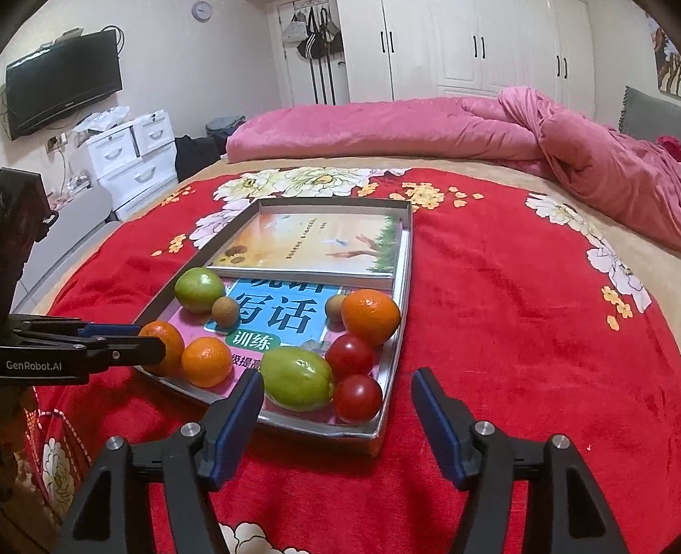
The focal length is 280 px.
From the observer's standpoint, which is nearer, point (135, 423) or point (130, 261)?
point (135, 423)

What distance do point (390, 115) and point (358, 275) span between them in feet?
2.103

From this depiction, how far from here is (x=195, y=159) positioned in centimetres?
143.9

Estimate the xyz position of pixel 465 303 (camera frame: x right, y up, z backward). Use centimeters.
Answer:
(10.9, -2.2, -22.7)

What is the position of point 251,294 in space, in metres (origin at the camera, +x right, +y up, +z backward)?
(-0.088, -0.017, -0.267)

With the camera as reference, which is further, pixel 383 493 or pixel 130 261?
pixel 130 261

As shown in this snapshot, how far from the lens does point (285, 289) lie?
0.267 m

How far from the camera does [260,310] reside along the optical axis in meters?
0.247

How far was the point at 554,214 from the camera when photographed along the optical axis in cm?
32.3

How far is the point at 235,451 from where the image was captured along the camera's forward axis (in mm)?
73

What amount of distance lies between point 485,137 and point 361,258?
56.4cm

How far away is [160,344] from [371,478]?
157mm

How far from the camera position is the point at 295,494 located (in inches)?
4.90

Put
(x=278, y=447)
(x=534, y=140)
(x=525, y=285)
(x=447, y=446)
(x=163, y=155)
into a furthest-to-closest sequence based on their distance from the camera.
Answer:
(x=163, y=155), (x=534, y=140), (x=525, y=285), (x=278, y=447), (x=447, y=446)

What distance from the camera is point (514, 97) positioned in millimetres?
633

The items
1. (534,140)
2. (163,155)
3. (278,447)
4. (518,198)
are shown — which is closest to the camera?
(278,447)

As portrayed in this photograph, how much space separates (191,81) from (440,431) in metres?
2.660

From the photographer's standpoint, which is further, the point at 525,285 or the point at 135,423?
the point at 525,285

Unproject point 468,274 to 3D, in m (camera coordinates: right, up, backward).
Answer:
(0.125, 0.004, -0.255)

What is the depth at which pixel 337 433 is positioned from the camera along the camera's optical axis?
4.89 inches

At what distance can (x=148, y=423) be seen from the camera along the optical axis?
0.158m

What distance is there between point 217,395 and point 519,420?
211mm

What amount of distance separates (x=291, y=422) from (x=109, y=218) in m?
1.443
